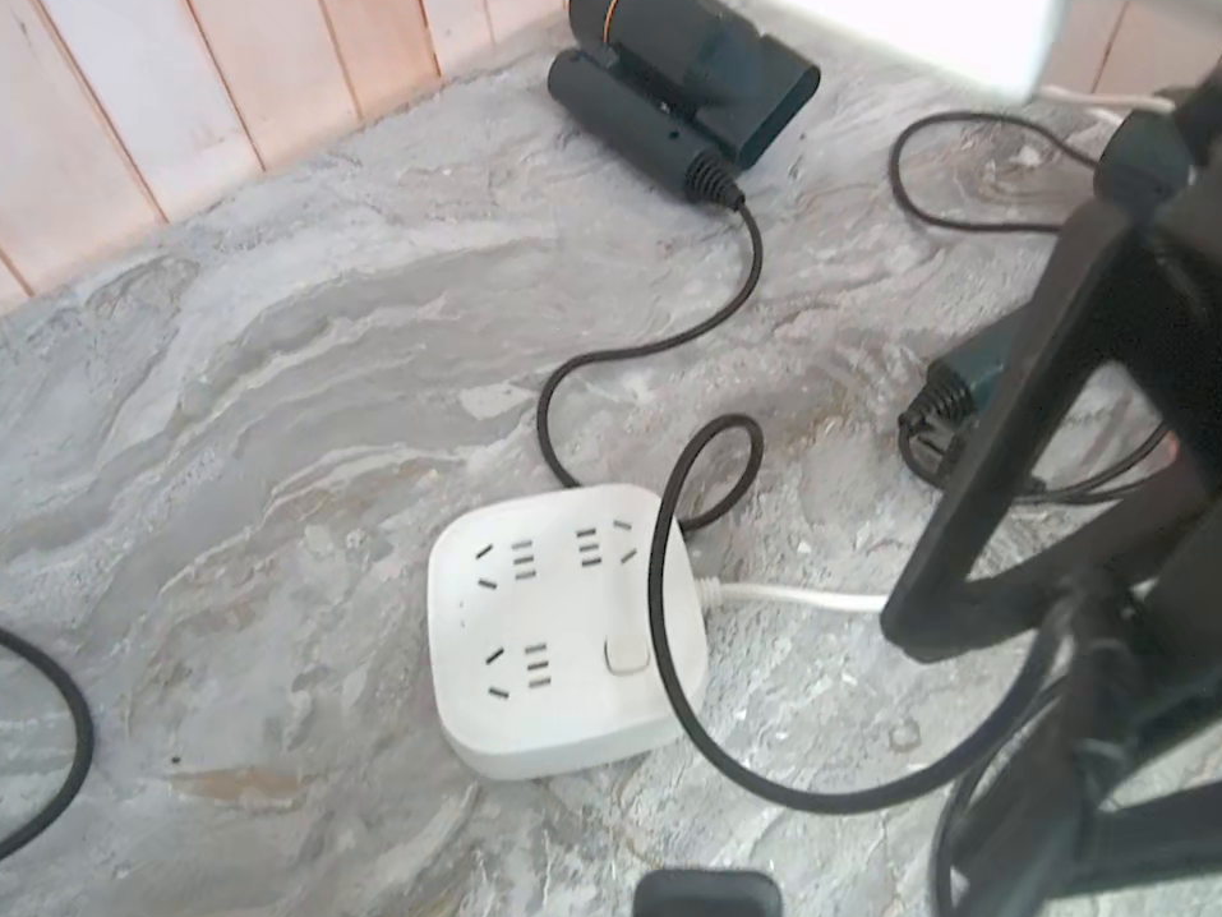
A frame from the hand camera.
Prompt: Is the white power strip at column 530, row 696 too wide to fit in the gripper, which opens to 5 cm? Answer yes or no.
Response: Yes.

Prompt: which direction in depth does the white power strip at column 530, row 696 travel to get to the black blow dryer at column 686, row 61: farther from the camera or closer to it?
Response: farther

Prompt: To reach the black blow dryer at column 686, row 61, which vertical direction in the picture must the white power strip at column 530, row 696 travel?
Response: up

